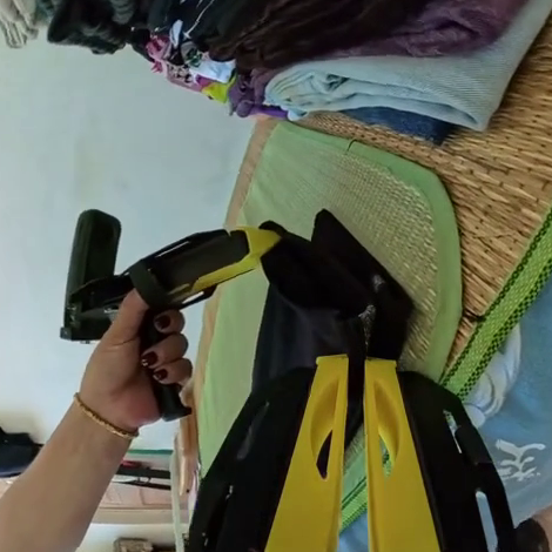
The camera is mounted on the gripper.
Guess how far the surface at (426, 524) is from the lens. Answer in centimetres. I'd estimate 4.9 centimetres.
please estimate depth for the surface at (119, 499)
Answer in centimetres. 199.3 centimetres from the camera.
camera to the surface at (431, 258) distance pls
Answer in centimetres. About 18.7 centimetres from the camera.
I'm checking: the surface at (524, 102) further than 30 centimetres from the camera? No
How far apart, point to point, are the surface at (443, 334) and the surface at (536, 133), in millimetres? 121 millimetres
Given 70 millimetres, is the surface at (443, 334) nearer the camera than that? No
